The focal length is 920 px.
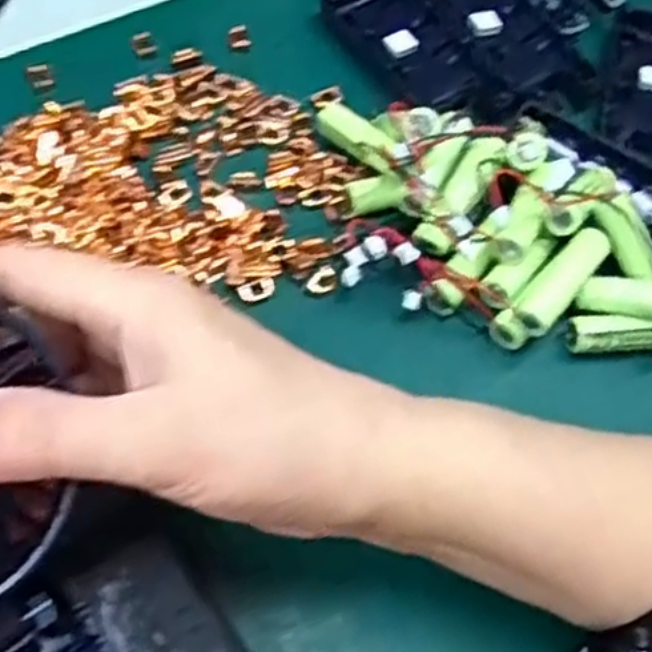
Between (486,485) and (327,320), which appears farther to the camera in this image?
(327,320)

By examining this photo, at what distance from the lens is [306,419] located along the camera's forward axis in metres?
0.237

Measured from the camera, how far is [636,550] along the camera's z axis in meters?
0.250

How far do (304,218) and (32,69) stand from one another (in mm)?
135

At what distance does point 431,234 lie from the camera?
0.350 meters

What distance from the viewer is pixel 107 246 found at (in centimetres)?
34.6

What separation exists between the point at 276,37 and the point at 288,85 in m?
0.030

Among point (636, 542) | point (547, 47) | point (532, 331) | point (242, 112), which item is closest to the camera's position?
point (636, 542)

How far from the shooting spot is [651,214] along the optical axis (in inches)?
15.66

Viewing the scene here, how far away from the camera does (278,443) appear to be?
0.234 metres

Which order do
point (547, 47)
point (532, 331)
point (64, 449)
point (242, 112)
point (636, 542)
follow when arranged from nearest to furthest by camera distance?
point (64, 449) → point (636, 542) → point (532, 331) → point (242, 112) → point (547, 47)

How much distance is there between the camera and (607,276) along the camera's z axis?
366 mm

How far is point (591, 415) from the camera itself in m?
0.387

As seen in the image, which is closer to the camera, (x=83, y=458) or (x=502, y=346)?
(x=83, y=458)

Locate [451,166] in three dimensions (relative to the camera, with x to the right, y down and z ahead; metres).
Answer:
(0.050, -0.063, 0.363)

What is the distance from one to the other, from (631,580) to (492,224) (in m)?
0.153

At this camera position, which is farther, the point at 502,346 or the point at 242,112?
the point at 242,112

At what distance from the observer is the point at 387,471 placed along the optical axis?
0.794 ft

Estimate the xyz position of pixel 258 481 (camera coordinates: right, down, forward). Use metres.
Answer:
(-0.017, 0.039, 0.233)

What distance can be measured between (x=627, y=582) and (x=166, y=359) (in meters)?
0.139

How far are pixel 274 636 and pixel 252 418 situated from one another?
9.5 centimetres

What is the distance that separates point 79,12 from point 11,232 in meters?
0.122

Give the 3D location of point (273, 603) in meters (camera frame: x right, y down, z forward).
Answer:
(-0.017, 0.090, 0.298)
